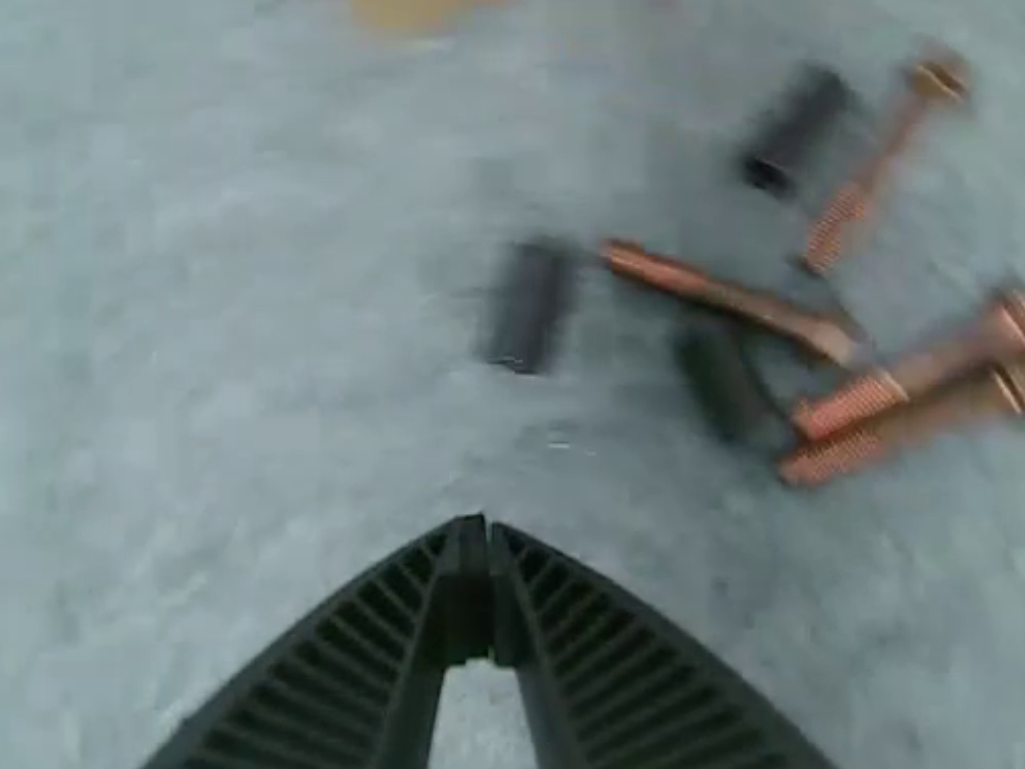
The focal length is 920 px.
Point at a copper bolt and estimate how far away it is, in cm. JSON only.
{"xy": [938, 78], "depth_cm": 26.3}
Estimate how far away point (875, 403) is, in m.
0.25
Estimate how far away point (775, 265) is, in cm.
26.8
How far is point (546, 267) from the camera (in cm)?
25.3
